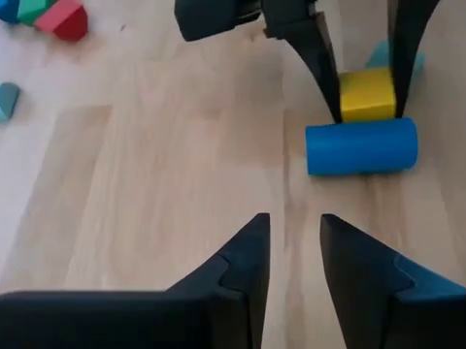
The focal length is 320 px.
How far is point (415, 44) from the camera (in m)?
0.163
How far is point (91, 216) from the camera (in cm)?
21.4
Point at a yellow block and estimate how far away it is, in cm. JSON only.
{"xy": [366, 85], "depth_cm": 18.7}
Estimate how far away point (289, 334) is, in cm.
16.4
